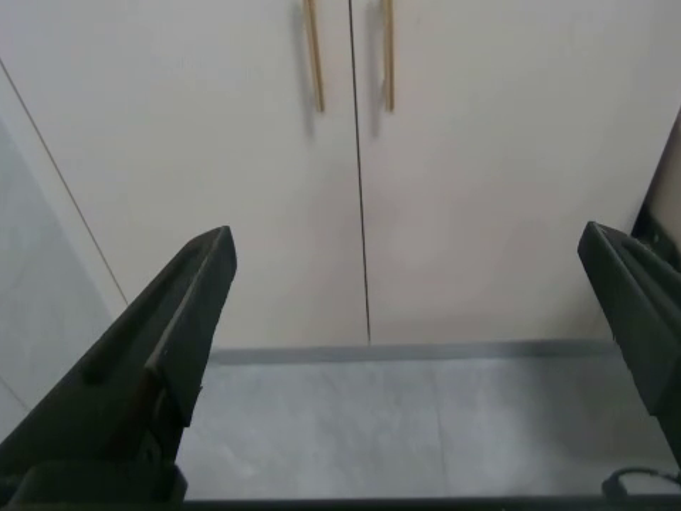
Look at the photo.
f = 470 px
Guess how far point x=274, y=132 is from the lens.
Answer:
554 mm
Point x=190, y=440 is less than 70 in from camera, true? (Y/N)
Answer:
Y
